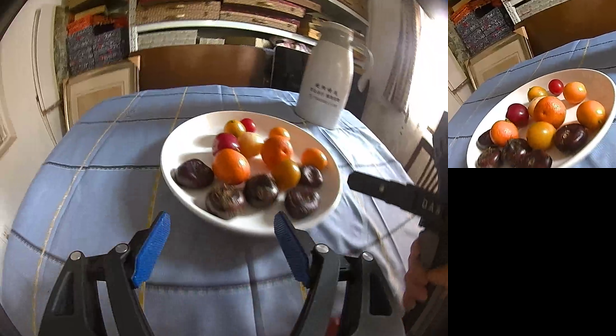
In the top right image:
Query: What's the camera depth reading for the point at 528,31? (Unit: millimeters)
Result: 1258 millimeters.
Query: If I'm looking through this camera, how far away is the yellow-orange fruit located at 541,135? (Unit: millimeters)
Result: 214 millimeters.
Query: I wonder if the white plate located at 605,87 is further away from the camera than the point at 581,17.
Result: No.
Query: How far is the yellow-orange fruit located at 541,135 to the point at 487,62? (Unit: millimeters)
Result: 1306 millimeters.
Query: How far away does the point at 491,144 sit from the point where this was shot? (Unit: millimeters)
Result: 280 millimeters.
